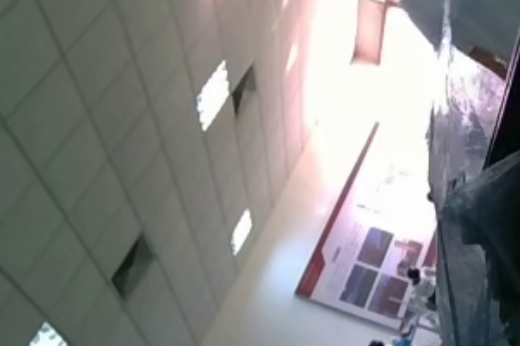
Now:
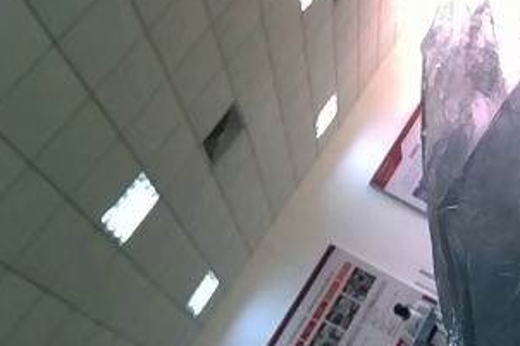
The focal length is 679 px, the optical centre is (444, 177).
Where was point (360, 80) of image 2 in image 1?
[272, 190]
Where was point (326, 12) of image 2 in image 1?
[228, 130]
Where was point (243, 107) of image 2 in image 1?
[152, 237]
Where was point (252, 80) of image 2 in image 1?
[158, 207]
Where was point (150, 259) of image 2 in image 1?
out of view
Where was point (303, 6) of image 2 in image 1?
[204, 126]
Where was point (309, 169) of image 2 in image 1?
[229, 289]
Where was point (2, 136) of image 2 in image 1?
out of view
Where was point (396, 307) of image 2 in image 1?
out of view
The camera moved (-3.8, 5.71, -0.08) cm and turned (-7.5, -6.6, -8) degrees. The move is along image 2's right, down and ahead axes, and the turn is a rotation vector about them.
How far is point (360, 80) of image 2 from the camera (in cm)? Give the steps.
Same point in image 1: (272, 190)
Lens distortion: small
Without the rotation = (272, 190) rotated by (7.5, 6.6, 8) degrees = (358, 83)
Disparity in y = 83 − 80 = 3 px, too small to triangulate
Depth ≈ 919.7 cm
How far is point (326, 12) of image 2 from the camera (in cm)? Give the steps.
Same point in image 1: (228, 130)
Lens distortion: small
Without the rotation = (228, 130) rotated by (7.5, 6.6, 8) degrees = (322, 18)
Disparity in y = 18 − 12 = 6 px, too small to triangulate
Depth ≈ 712.1 cm
